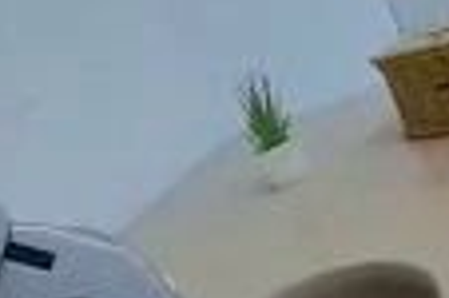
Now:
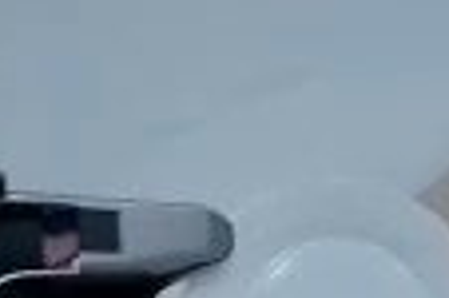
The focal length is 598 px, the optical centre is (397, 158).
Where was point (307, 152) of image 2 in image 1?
[32, 180]
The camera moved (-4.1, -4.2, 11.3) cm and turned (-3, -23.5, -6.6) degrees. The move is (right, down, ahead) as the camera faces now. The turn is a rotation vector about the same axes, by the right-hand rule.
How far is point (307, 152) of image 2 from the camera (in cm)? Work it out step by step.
Same point in image 1: (32, 180)
Lens distortion: too large to triangulate
Estimated depth ≈ 74.9 cm
